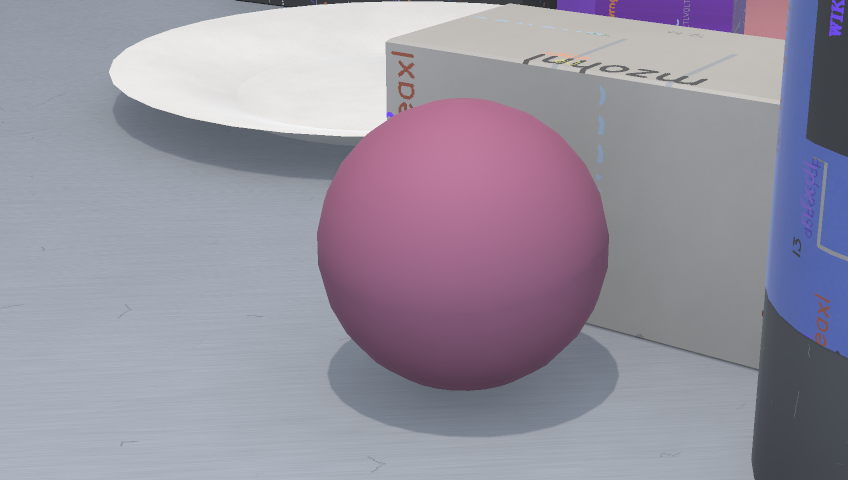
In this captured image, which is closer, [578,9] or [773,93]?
[773,93]

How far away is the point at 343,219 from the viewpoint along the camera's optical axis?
31.3 centimetres

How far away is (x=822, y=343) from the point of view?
264mm

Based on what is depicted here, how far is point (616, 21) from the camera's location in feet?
1.32

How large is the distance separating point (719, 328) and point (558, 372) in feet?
0.13

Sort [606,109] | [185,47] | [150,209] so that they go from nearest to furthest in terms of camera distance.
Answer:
[606,109]
[150,209]
[185,47]

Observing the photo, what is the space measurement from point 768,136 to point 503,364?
0.08 meters

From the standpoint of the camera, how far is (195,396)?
0.34 m

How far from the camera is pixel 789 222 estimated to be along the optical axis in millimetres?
270

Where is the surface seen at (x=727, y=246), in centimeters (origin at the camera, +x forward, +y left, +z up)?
(34.1, -7.1, -0.2)

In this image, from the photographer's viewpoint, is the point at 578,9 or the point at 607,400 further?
the point at 578,9

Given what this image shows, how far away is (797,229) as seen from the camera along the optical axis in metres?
0.27

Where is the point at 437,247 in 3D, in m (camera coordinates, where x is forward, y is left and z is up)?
(0.300, -0.003, -0.002)

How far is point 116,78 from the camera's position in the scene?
0.55 metres

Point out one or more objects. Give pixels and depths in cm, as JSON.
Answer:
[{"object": "ball", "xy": [463, 244], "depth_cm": 29.9}]

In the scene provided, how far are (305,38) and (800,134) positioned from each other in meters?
0.41

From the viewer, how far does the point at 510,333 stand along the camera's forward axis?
0.31 meters

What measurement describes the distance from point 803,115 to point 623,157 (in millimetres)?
92
